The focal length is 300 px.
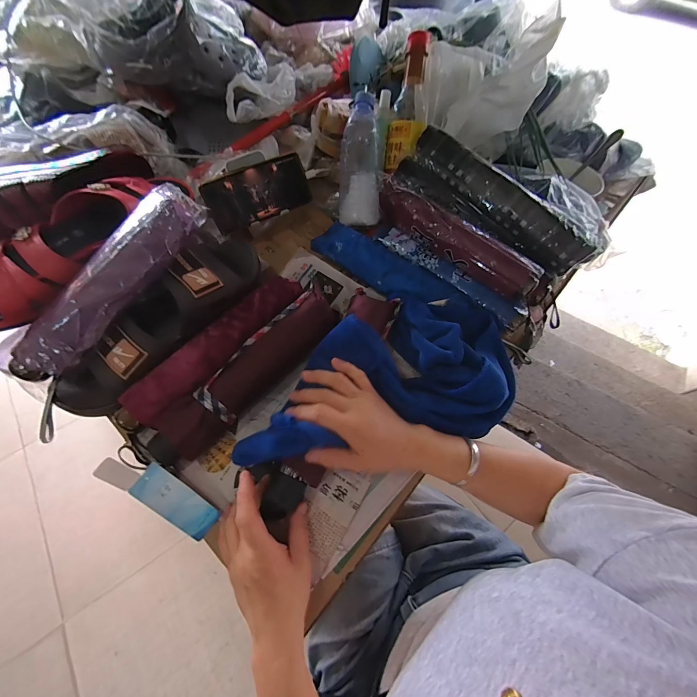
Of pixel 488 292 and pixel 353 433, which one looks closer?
pixel 353 433

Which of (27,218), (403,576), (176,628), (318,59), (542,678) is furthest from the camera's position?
(176,628)

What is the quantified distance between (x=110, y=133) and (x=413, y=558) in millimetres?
765

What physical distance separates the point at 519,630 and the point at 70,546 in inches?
50.60

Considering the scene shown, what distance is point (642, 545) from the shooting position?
230 mm

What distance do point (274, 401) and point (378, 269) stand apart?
23.7 centimetres

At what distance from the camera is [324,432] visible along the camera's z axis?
314mm

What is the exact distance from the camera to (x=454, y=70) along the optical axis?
48.5cm

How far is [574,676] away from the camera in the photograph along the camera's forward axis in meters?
0.19

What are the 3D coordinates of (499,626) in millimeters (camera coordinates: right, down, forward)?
(118, 218, 238)

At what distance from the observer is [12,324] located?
13.01 inches

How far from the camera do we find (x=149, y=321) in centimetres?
38.1

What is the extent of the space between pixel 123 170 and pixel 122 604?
3.777 ft

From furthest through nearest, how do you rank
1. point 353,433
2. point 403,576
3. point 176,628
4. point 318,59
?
1. point 176,628
2. point 318,59
3. point 403,576
4. point 353,433

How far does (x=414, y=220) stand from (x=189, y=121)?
42.9 centimetres

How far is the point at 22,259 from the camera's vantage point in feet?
1.09

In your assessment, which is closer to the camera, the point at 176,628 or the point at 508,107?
the point at 508,107

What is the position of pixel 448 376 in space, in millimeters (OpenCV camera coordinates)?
(122, 34, 373)

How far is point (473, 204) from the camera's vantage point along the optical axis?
1.510ft

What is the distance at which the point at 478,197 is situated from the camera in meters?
0.45

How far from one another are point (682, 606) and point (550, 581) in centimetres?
8.1

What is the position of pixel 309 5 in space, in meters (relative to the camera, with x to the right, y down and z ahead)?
(-0.033, -0.287, 0.254)

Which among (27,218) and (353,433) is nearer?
(353,433)
